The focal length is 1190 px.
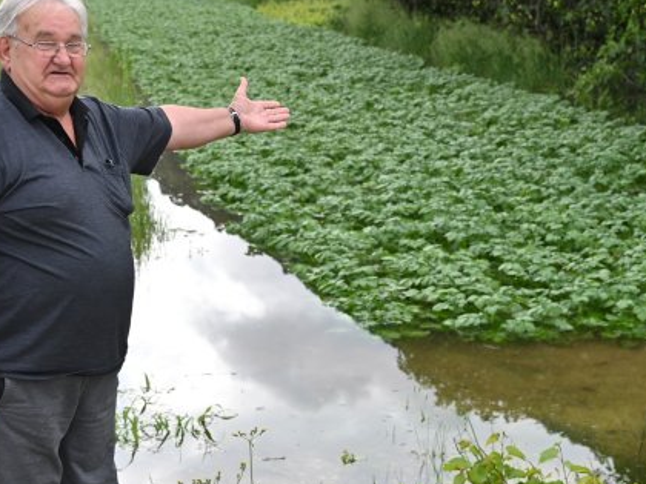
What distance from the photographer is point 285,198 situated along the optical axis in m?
11.3

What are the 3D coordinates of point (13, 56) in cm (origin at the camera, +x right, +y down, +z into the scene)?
(-88, -53, 340)

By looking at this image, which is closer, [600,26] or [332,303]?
[332,303]

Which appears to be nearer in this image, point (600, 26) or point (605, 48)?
point (605, 48)

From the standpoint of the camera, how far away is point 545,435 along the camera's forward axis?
6.22 m

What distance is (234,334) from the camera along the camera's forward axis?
27.0 ft

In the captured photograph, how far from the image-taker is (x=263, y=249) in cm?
1013

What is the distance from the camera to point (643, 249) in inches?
343

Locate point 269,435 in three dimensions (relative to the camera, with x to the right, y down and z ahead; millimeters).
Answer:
(-282, 1037, 6443)

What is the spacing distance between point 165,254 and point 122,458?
164 inches

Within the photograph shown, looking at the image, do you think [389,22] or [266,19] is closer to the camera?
[389,22]

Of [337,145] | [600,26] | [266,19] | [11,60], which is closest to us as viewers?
[11,60]

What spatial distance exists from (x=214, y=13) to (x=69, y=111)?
33.0 m

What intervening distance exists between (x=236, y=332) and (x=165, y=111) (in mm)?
4269

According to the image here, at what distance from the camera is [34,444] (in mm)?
3381

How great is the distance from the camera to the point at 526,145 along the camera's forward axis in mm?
13053

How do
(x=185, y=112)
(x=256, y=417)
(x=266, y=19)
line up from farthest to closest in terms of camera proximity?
(x=266, y=19) > (x=256, y=417) > (x=185, y=112)

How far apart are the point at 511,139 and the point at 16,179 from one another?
10667mm

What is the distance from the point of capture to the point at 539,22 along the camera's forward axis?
19.5 m

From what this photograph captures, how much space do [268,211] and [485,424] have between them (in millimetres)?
4822

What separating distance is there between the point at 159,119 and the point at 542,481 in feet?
6.91

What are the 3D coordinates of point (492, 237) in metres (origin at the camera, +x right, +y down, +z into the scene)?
(1.35, -0.04, 9.40)

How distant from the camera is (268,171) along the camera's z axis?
12.6m
